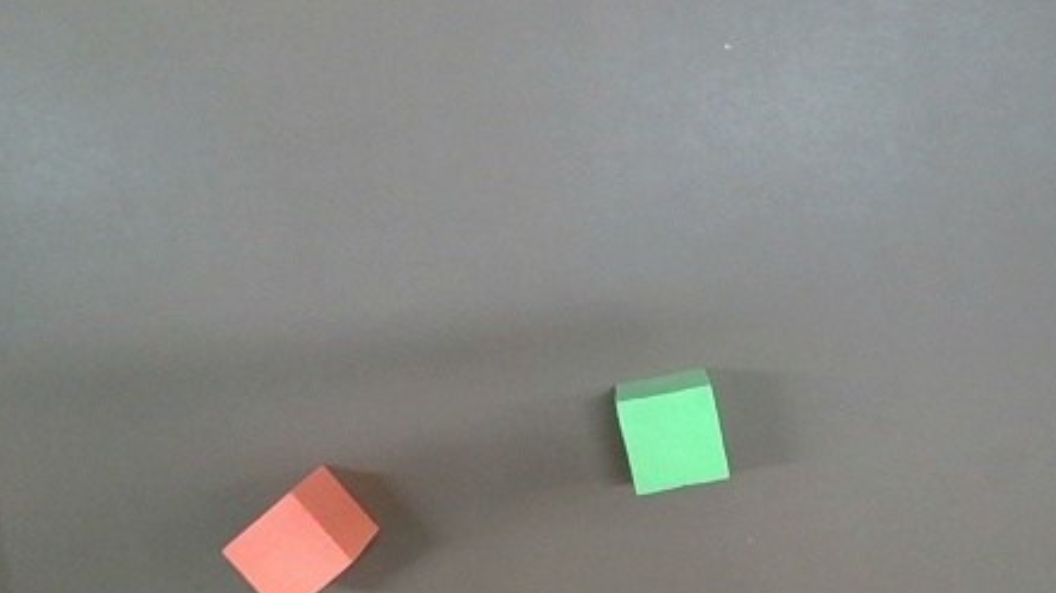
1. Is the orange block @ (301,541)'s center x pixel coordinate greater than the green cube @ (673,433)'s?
no
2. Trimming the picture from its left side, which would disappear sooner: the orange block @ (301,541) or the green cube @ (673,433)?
the orange block
